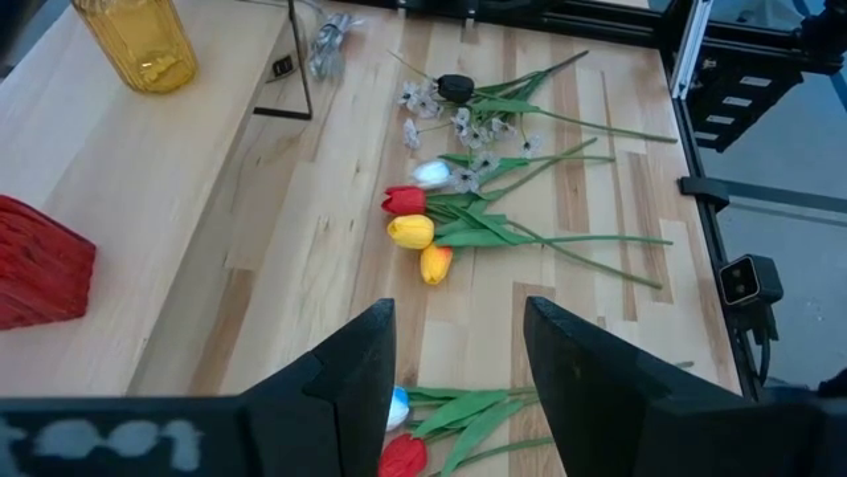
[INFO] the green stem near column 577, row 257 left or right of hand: right
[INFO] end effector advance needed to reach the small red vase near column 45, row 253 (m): 0.124
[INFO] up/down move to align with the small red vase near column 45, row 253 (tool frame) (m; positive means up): -0.031
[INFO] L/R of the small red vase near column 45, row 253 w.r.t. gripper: left
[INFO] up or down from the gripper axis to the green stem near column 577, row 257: down
